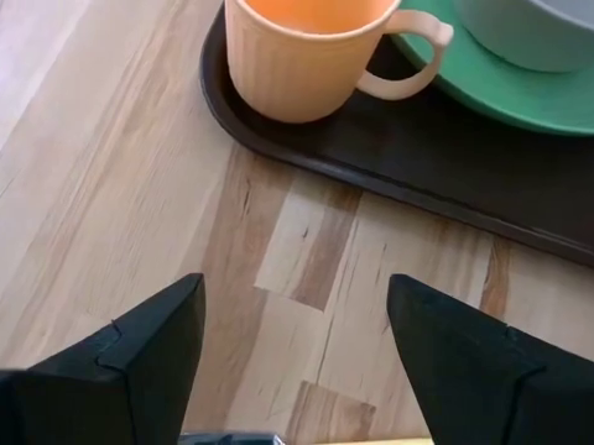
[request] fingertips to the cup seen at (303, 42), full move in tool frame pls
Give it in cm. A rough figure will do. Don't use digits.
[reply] One centimetre right; seven centimetres up; ten centimetres forward.
